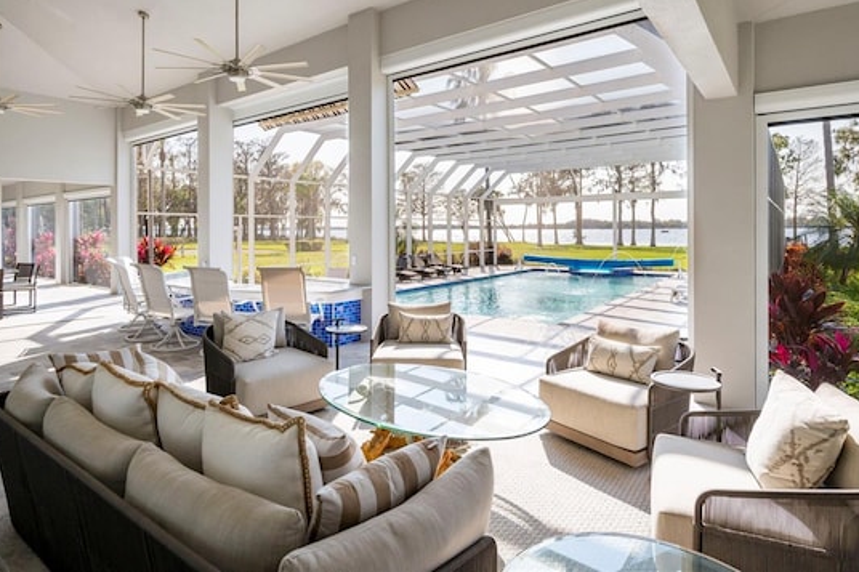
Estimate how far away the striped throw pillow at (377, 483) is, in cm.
132.0
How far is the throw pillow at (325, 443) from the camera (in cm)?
160.4
